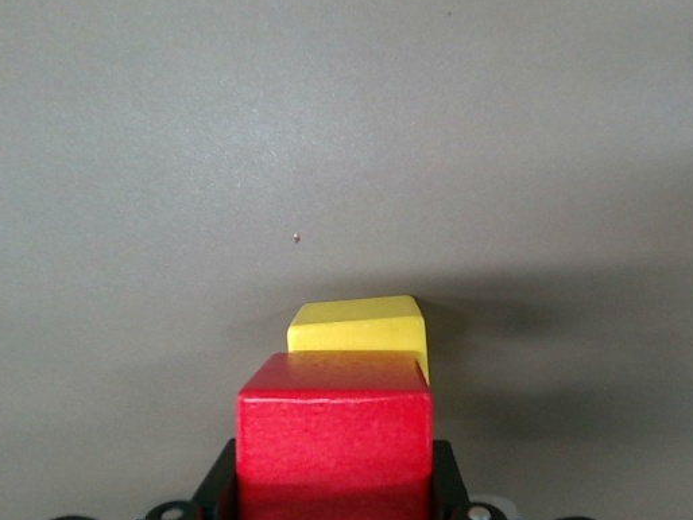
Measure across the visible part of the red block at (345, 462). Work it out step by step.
Physical size ≈ 5.0 cm
Endpoints: (236, 462), (430, 462)
Size in the image = 430 - 236 = 194 px
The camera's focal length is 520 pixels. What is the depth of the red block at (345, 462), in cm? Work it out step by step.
Distance = focal length × physical size / size in the image = 520 × 5.0 / 194 = 13.4 cm
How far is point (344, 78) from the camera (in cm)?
21.7
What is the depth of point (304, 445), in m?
0.132
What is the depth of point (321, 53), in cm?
21.6
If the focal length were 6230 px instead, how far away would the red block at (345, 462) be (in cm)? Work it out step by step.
Distance = focal length × physical size / size in the image = 6230 × 5.0 / 194 = 160.6 cm
